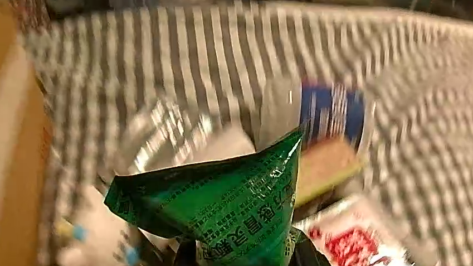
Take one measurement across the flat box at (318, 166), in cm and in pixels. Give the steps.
True size ≈ 3.1 cm
Edge pixels: (307, 147), (332, 190)
Size in pixels = √((332 − 307)² + (190 − 147)²) = 50 px
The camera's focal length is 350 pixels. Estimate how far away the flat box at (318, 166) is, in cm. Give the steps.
Depth = focal length × true size / size in pixels = 350 × 3.1 / 50 = 21.7 cm
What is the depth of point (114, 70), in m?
0.311
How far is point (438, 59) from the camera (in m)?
0.385
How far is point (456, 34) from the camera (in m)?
0.423
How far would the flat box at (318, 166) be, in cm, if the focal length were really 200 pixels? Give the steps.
Depth = focal length × true size / size in pixels = 200 × 3.1 / 50 = 12.4 cm
